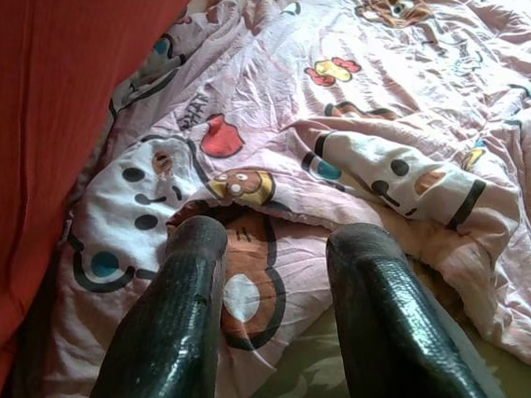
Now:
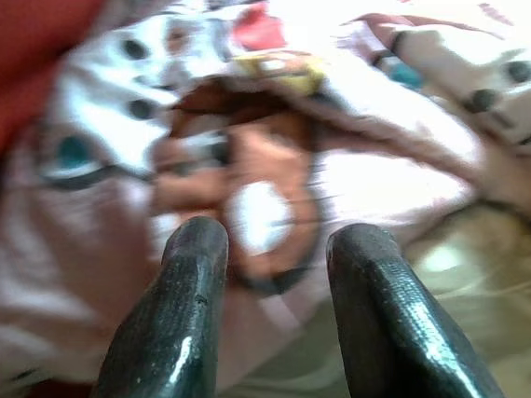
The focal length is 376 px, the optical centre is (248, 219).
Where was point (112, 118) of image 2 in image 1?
[126, 233]
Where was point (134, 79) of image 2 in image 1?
[135, 198]
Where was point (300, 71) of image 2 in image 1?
[255, 188]
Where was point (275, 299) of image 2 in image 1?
[253, 352]
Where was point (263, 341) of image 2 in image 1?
[253, 378]
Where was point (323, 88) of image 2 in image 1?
[273, 197]
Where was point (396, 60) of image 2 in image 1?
[319, 159]
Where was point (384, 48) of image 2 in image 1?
[309, 150]
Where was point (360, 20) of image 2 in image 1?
[293, 125]
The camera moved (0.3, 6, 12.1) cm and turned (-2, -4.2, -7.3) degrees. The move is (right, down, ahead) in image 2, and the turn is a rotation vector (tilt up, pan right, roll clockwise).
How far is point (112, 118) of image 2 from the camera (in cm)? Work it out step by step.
Match in image 1: (126, 233)
Lens distortion: small
With the camera's turn undone = (126, 233) rotated by (2, 4.2, 7.3) degrees = (156, 206)
Parallax in y = 206 - 118 = 88 px
Pixels from centre = 206 - 219 = -13 px
Depth = (focal length × move down - pixels from centre × move ahead) / parallax = (376 × 6 - (-13) × 12.1) / 88 = (2256 - (-157.3)) / 88 = 2413.3 / 88 = 27.4 cm
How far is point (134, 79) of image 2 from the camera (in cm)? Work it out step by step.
Match in image 1: (135, 198)
Lens distortion: small
With the camera's turn undone = (135, 198) rotated by (2, 4.2, 7.3) degrees = (168, 173)
Parallax in y = 173 - 79 = 94 px
Pixels from centre = 173 - 219 = -46 px
Depth = (focal length × move down - pixels from centre × move ahead) / parallax = (376 × 6 - (-46) × 12.1) / 94 = (2256 - (-556.6)) / 94 = 2812.6 / 94 = 29.9 cm
